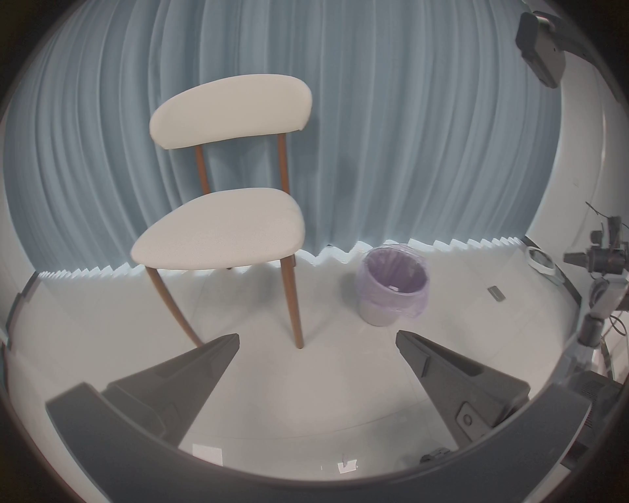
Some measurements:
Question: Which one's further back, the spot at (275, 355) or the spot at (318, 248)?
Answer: The spot at (318, 248).

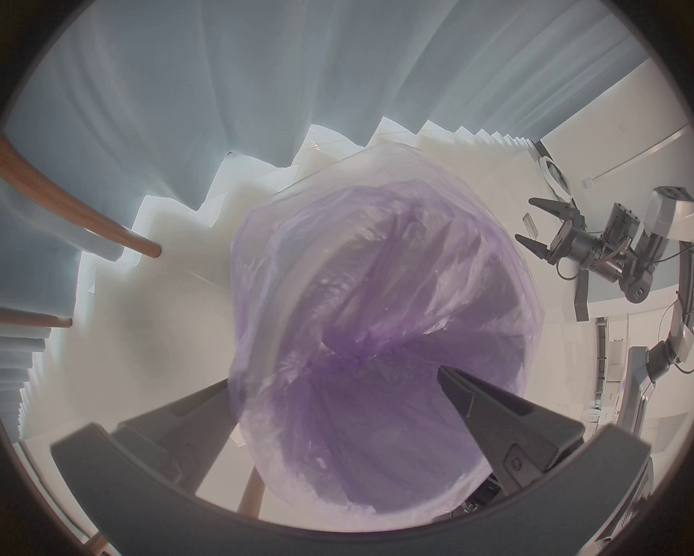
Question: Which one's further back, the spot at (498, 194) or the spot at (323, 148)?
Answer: The spot at (498, 194).

